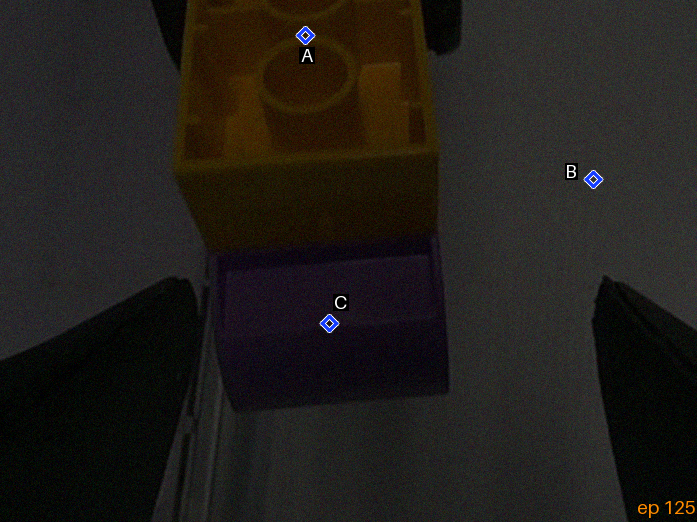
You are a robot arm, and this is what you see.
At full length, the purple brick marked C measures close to 3 centimetres.
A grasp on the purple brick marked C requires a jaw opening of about 2 centimetres.
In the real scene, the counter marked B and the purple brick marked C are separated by 25 centimetres, point to point.
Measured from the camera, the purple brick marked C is 11 centimetres away.
